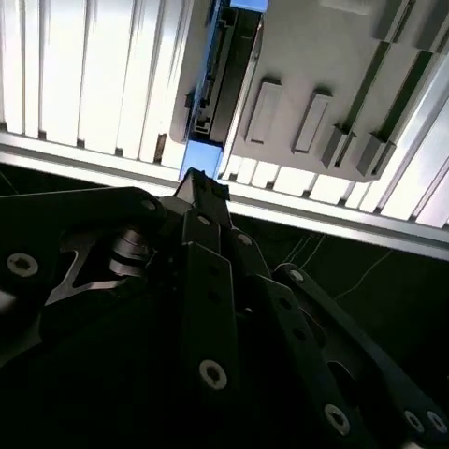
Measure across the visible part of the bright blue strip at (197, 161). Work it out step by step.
Physical span ≈ 2.0 cm
Edges: (184, 159), (218, 166)
Apparent span = √((218 − 184)² + (166 − 159)²) = 35 px
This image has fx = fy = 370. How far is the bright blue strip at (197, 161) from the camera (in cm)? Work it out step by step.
Depth = focal length × physical span ÷ apparent span = 370 × 2.0 ÷ 35 = 21.1 cm
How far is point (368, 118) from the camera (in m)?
0.331
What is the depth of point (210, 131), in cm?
20.1
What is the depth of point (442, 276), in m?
1.477
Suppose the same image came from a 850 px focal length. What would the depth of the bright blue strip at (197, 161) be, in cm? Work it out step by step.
Depth = focal length × physical span ÷ apparent span = 850 × 2.0 ÷ 35 = 48.6 cm
